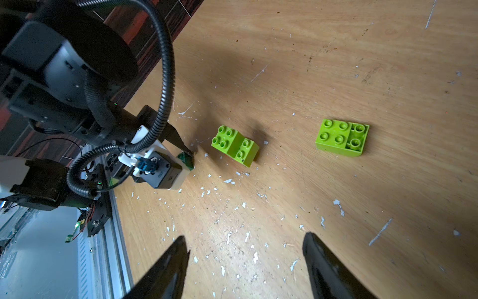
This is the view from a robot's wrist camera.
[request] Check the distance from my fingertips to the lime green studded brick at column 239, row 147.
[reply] Close to 14.1 cm.
